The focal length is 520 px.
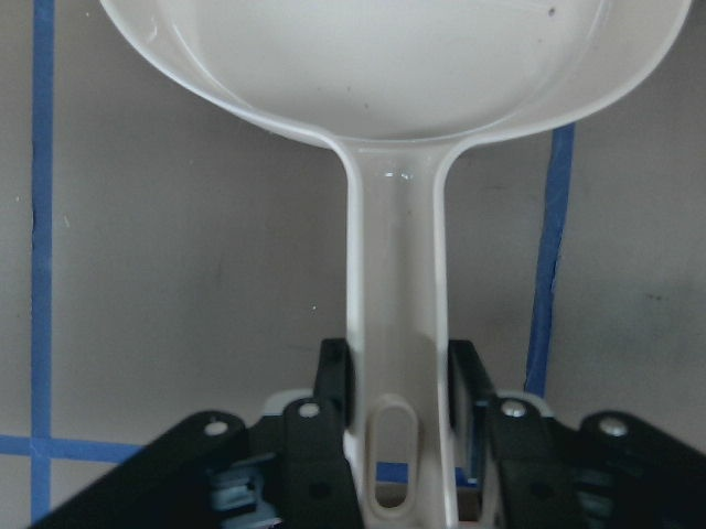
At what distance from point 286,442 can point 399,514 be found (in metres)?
0.07

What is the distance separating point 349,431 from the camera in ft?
0.47

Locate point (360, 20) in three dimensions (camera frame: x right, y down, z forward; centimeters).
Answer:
(-0.1, -9.7, 20.6)

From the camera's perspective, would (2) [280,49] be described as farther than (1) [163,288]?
No

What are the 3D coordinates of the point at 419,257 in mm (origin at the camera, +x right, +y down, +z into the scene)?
(18, -2, 158)

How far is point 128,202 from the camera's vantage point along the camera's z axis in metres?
0.25

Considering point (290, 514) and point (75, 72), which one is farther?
point (75, 72)

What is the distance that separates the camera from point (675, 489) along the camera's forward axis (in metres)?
0.09

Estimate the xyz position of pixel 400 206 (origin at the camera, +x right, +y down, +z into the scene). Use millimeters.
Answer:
(12, -18, 162)

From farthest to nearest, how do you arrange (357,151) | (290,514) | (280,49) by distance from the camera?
(280,49) > (357,151) > (290,514)

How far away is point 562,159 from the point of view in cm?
24.8

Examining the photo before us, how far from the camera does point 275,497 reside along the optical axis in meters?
0.11

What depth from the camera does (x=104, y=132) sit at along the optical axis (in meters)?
0.25

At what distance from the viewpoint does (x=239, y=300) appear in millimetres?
252

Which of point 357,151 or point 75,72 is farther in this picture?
point 75,72

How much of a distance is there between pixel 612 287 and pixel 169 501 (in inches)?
8.92

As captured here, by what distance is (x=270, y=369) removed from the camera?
0.25 metres

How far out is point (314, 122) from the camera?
207mm

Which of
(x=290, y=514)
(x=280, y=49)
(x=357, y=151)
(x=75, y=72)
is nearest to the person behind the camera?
(x=290, y=514)

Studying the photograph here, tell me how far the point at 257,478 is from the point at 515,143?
0.20 meters

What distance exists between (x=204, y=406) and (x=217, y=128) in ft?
0.45

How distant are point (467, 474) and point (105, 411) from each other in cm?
20.3

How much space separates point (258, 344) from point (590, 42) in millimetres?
192
